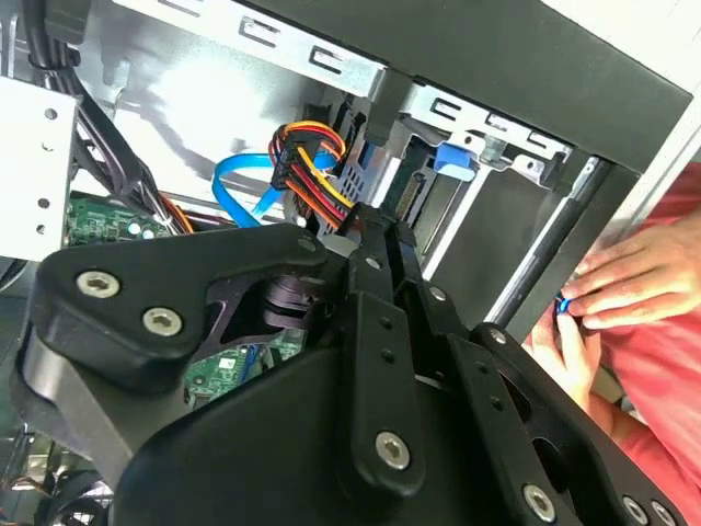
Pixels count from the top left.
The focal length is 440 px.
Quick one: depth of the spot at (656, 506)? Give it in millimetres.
79 millimetres
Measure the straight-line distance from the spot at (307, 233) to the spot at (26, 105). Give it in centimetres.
9.3 centimetres
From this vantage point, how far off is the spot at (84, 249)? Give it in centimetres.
7.4 centimetres
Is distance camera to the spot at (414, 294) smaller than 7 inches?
Yep
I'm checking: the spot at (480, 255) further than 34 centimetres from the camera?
Nope
